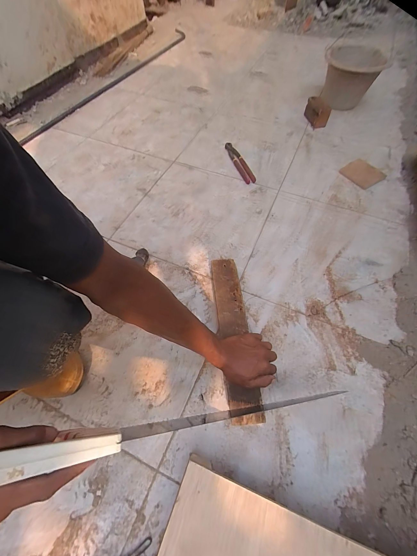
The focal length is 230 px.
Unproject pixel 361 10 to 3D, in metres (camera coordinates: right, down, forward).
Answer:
(1.197, -2.087, 1.777)

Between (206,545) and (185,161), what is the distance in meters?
0.989

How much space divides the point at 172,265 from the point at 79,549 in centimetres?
54.6

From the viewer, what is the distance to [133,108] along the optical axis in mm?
1061

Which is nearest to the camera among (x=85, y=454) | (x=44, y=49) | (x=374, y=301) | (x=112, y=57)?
(x=85, y=454)

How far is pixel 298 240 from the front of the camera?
2.177 feet

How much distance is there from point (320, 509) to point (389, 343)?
1.156 ft

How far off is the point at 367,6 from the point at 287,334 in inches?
106.18

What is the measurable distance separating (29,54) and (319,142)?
1316 mm

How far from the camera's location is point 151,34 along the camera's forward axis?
1.610 meters

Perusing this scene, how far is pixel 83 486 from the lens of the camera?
40.0 centimetres

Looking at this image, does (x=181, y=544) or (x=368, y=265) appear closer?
(x=181, y=544)

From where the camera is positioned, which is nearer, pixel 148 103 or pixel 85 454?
pixel 85 454

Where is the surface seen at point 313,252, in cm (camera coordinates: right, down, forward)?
(29.8, -7.3, 64.6)

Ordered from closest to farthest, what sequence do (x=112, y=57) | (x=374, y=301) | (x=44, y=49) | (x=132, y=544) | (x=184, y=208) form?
(x=132, y=544) < (x=374, y=301) < (x=184, y=208) < (x=44, y=49) < (x=112, y=57)

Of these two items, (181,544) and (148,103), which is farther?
(148,103)

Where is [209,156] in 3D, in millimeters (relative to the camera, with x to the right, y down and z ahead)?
(4, -476, 888)

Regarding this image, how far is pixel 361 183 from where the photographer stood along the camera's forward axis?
0.763 metres

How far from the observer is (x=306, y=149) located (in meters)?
0.891

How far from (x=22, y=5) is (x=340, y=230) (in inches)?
59.54

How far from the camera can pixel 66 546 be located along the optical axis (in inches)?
14.40

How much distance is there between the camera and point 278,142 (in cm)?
89.7

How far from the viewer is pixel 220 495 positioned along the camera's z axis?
1.106 ft
